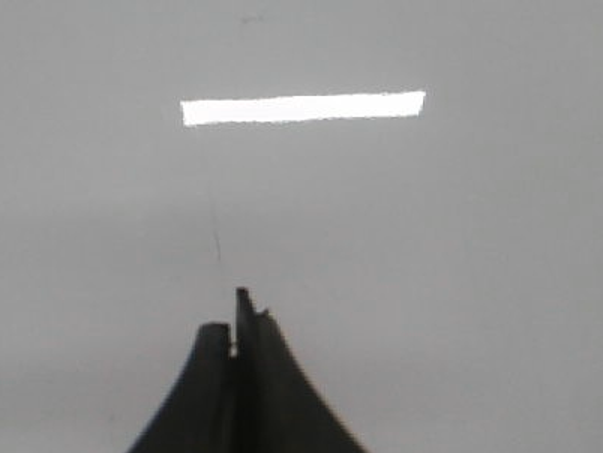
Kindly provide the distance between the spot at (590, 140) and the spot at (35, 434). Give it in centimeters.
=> Approximately 26.0 cm
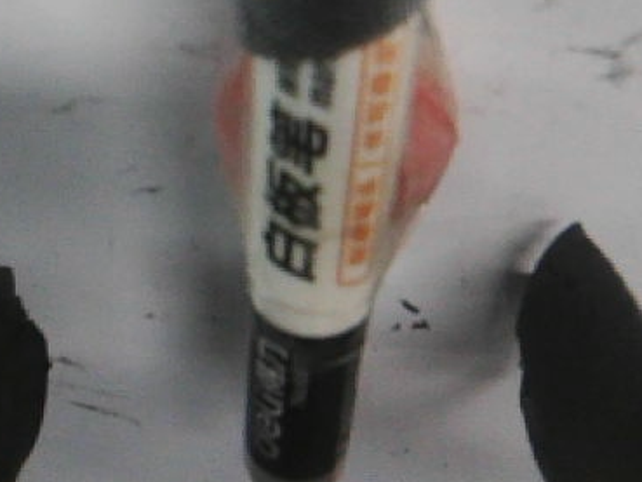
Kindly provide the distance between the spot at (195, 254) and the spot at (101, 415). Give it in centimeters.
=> Approximately 4.0 cm
